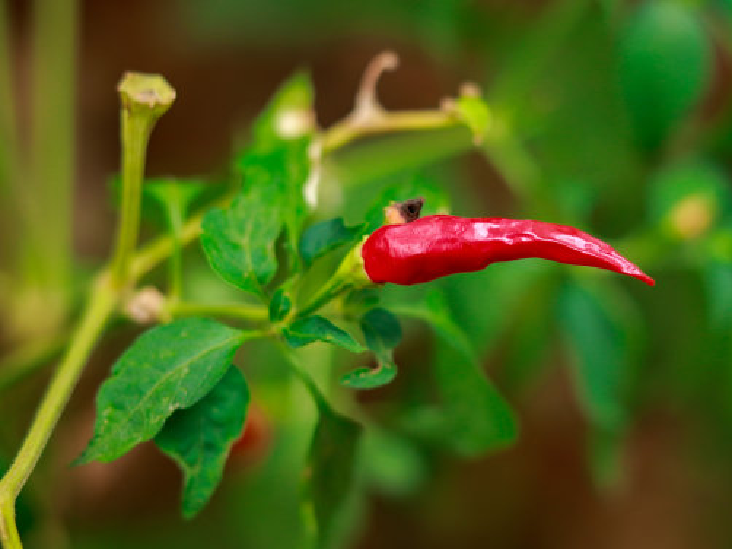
Prompt: Tell me the distance from the viewpoint to the plant stem at (133, 156). Reply in plain English.
Response: The plant stem at (133, 156) has a depth from the camera of 9.4 in.

Prompt: What distance separates the green foliage at (159, 383) from the camera? Reply in plain English.
Response: From the lens, the green foliage at (159, 383) is about 8.8 in away.

Prompt: The red chili pepper on plant at (477, 247) to the plant stem at (133, 156), how far? Reply in plain English.
Response: The 3D distance between the red chili pepper on plant at (477, 247) and the plant stem at (133, 156) comes to 2.4 in.

Prompt: How much more distant from the viewpoint is the green leaf at (600, 370) than the red chili pepper on plant at (477, 247)? Reply in plain English.
Response: Subtracting the depth of the red chili pepper on plant at (477, 247) from that of the green leaf at (600, 370) gives 4.5 in.

Prompt: From where this photo was taken, how far away is the surface at (59, 253)? Reply in plain English.
Response: The surface at (59, 253) has a depth from the camera of 15.5 in.

Prompt: What is the depth value of the surface at (683, 192)? Reply in plain English.
Response: By my estimate, the surface at (683, 192) is 14.0 in from the camera.

Prompt: Find out if the surface at (664, 43) is farther than 6.9 in from the camera
Reply YES or NO.
Response: YES

Prompt: What distance separates the surface at (595, 362) from the camera? Reply in plain English.
Response: The camera is separated from the surface at (595, 362) by 13.3 in.

